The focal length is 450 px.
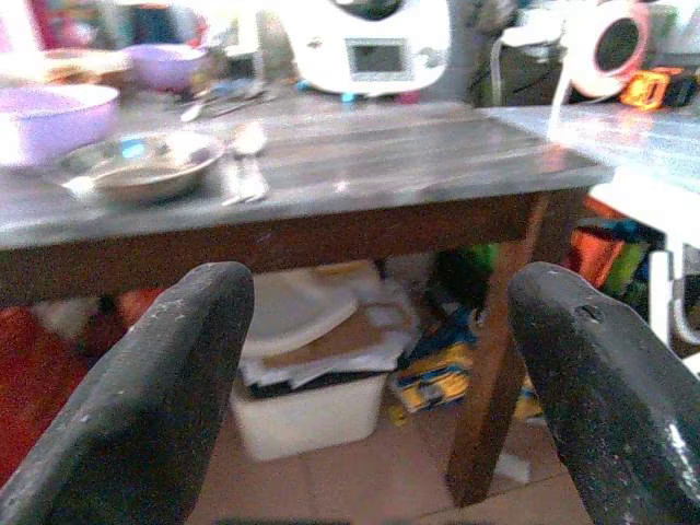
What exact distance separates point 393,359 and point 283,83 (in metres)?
0.600

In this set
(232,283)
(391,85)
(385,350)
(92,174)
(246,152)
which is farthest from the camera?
(385,350)

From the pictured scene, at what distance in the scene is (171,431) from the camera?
61 mm

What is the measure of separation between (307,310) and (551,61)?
26.79 inches

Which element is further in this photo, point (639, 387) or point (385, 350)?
point (385, 350)

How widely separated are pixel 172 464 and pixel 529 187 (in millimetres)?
468

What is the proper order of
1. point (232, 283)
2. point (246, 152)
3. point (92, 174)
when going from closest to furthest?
1. point (232, 283)
2. point (92, 174)
3. point (246, 152)

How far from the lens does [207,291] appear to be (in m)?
0.080

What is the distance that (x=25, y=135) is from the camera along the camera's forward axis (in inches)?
15.54

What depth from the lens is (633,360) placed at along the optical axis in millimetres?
63

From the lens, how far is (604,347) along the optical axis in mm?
67

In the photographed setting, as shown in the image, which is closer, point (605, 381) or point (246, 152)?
point (605, 381)

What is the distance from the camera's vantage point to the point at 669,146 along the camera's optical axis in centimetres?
58.5

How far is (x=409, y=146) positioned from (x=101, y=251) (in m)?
0.356

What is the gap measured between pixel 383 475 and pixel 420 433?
14.0cm

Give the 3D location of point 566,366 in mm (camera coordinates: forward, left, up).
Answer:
(75, -36, -18)

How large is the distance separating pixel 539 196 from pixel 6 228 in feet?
1.706

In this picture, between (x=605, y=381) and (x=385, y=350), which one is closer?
(x=605, y=381)

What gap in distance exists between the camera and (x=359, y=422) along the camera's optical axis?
37.60 inches

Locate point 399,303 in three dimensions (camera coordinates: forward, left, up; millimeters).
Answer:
(1020, -106, -97)

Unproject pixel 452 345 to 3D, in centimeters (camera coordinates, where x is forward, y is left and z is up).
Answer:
(98.0, -21.9, -18.6)

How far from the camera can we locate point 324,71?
2.452 feet

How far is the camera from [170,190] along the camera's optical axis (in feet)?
1.252
